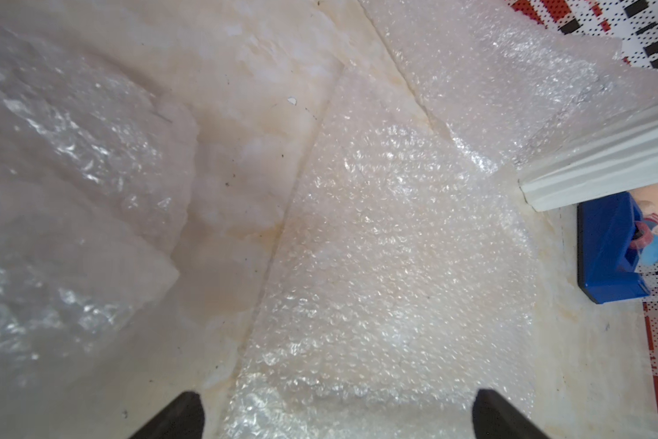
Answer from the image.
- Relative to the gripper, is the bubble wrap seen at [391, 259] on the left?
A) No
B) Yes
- A
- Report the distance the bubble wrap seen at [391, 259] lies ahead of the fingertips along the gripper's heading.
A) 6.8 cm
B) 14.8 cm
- B
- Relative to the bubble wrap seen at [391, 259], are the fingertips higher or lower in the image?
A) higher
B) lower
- B
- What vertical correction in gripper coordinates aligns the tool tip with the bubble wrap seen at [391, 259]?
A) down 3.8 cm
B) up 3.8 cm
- A
